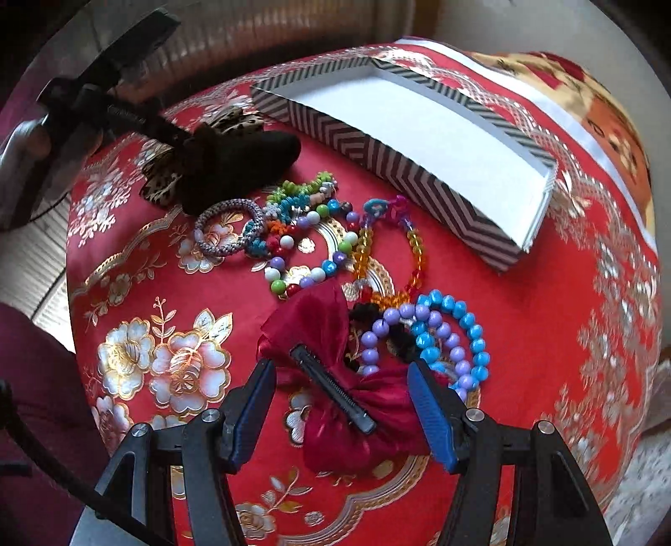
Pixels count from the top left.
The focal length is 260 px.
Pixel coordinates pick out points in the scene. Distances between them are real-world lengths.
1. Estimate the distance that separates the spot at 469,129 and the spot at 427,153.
4.5 inches
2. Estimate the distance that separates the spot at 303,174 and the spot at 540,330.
9.2 inches
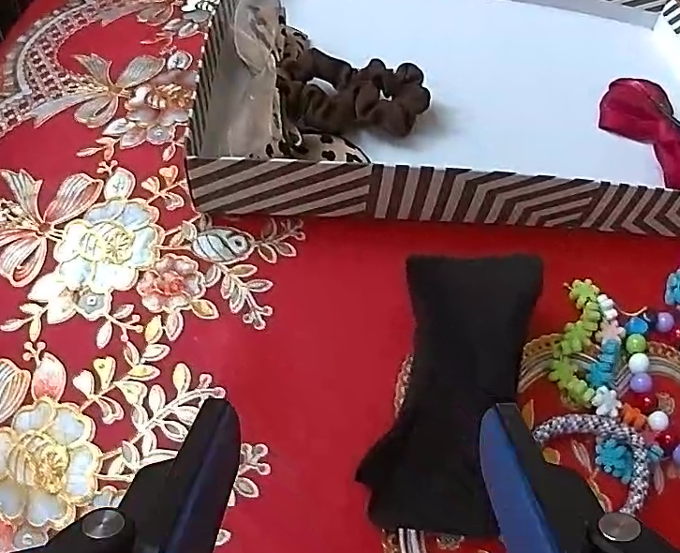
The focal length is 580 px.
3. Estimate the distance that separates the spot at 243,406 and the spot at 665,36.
16.0 inches
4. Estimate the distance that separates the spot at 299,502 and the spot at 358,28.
11.1 inches
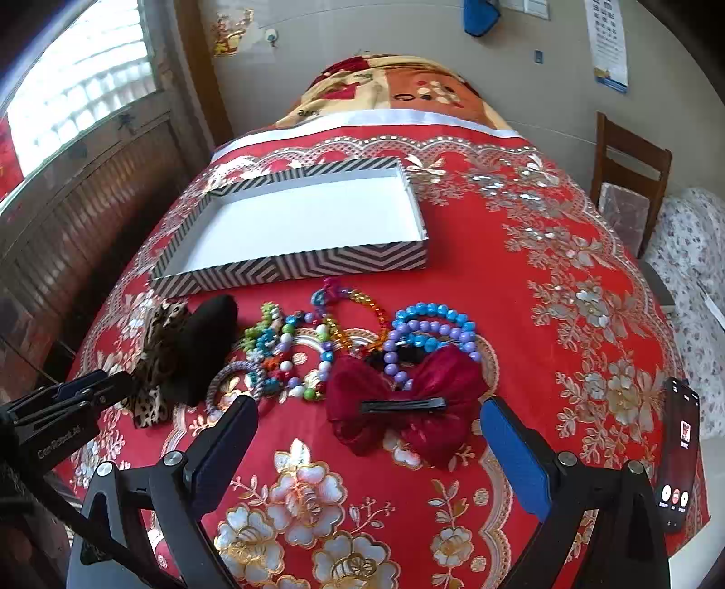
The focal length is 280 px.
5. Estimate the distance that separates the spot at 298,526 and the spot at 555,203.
20.3 inches
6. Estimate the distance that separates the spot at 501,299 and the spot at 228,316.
10.0 inches
